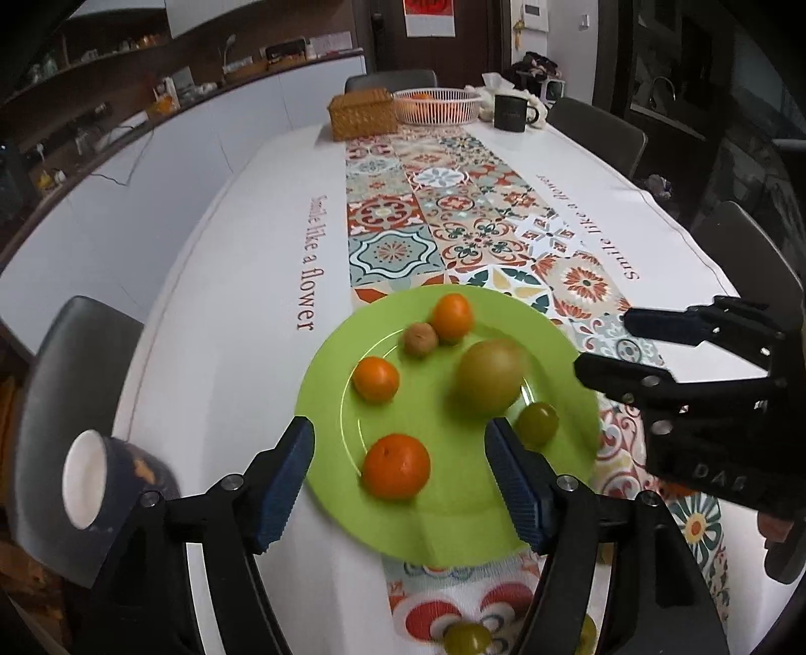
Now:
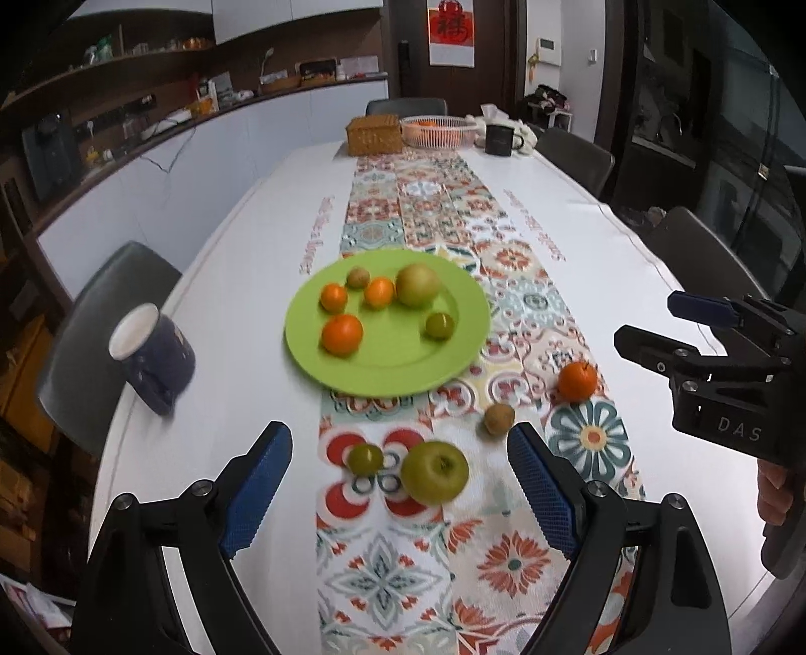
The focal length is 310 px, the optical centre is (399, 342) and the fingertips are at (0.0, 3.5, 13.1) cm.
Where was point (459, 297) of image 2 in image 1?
[549, 363]
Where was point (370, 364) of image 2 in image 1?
[450, 505]
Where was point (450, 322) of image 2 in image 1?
[551, 414]
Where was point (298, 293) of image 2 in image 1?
[311, 372]
